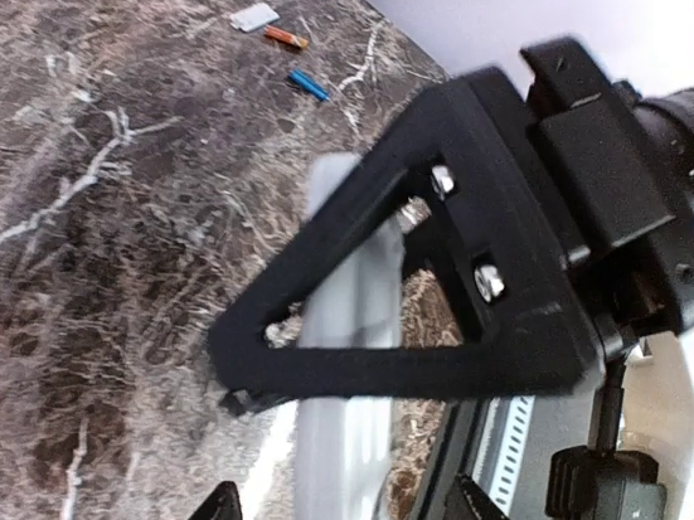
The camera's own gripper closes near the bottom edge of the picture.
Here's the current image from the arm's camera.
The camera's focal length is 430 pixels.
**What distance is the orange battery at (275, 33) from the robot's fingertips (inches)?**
The orange battery at (275, 33) is 15.9 inches away.

